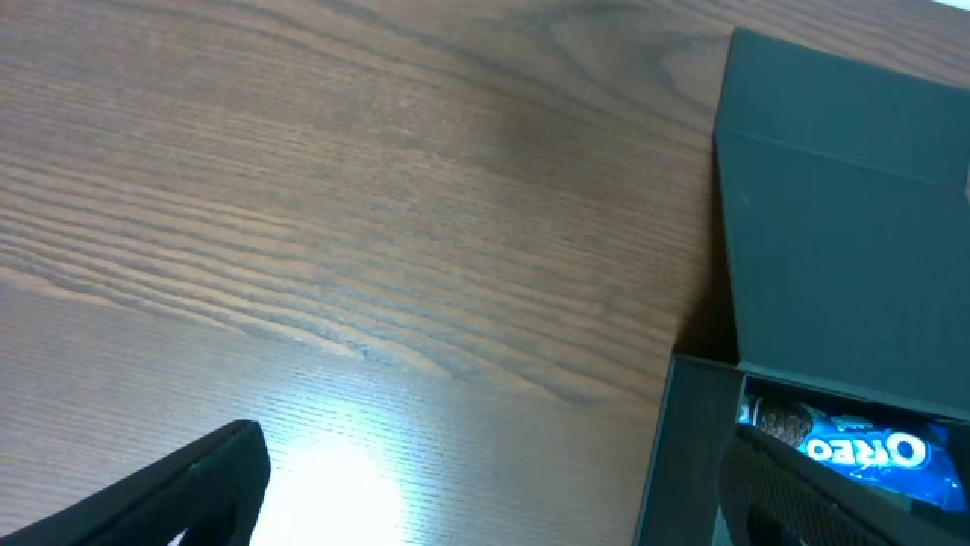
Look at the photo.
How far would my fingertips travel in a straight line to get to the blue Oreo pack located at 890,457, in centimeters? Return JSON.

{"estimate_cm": 34.6}

